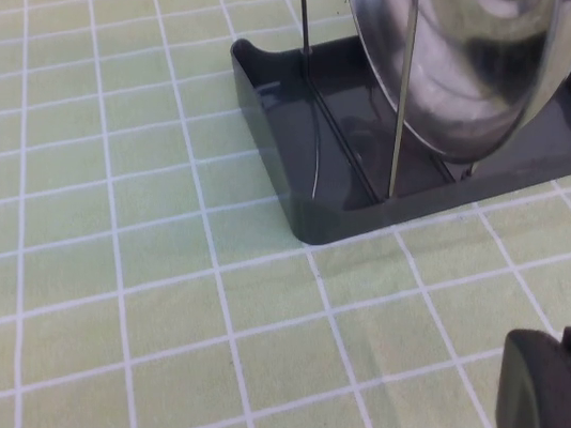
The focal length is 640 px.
In this image, the depth of the rack near <284, 130> is roughly 41.7 cm.
In this image, the depth of the spot at pixel <399, 373> is roughly 30.0 cm.
The estimated depth of the spot at pixel <63, 307> from the camera is 33.7 cm.
The real-world distance between the spot at pixel <211, 29> and the rack near <284, 130> is approximately 13.3 cm.
The depth offset of the spot at pixel <186, 13> relative to the spot at pixel <33, 106> is 6.8 cm.
From the look of it, the spot at pixel <402, 237> is 35.4 cm from the camera.
